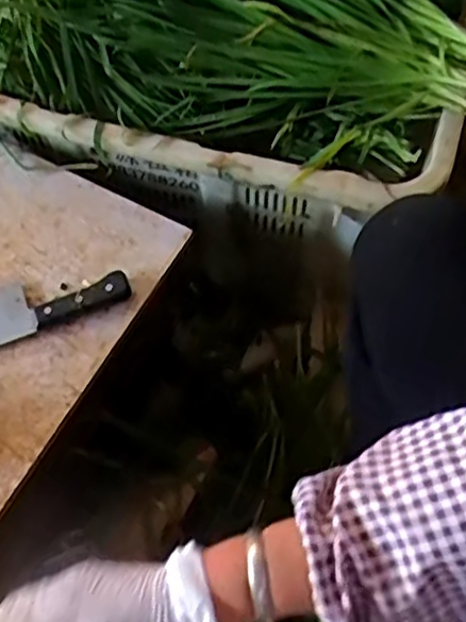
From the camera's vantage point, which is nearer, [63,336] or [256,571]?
[256,571]

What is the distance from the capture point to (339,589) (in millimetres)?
391

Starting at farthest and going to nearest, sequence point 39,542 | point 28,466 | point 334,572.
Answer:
point 39,542 > point 28,466 > point 334,572

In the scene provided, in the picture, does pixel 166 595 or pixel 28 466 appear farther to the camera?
pixel 28 466

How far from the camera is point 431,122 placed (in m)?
0.76

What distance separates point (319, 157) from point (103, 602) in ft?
1.60

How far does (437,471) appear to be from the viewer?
1.315 ft

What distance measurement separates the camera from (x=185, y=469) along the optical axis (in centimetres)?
76.3

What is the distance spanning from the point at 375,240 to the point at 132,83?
1.171ft

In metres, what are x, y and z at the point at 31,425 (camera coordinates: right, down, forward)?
(-0.184, 0.104, 0.631)

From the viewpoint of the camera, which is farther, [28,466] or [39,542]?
[39,542]

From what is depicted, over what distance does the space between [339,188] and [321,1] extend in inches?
7.59

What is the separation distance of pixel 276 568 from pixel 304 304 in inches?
20.87

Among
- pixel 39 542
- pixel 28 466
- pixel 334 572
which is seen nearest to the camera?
pixel 334 572

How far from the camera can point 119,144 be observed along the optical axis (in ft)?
2.31

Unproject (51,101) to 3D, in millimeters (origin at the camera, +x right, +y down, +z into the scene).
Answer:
(-200, -231, 742)

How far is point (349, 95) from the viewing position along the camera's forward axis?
71.9 cm

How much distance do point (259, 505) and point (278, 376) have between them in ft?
0.50

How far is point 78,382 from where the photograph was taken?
0.65 meters

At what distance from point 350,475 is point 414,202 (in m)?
0.23

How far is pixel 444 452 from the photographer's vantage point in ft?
1.34

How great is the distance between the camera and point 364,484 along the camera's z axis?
0.42 metres

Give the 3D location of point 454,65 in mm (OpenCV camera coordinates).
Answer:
(214, -238, 664)
